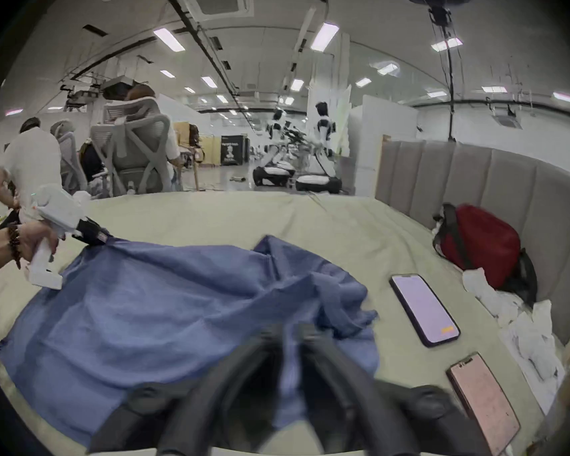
1. Seen from the camera, which is farther off, the surface at 279,111 or the surface at 183,126?
surface at 279,111
2. Next: the surface at 411,166 or the surface at 190,84, which is closer to the camera?
surface at 411,166
3. In terms of depth, which comes first from the camera: the surface at 379,198 or the surface at 331,77?
surface at 379,198
4. please estimate depth for the surface at 284,97
In meters, please. Leave out the unit.
6.44
5. The surface at 284,97 to the surface at 190,84, how far in meters? Leave out the unit.
3.70
6. Straight-line distance, the surface at 183,126 to the surface at 411,166 in meters? Leave out the unit.
1.93
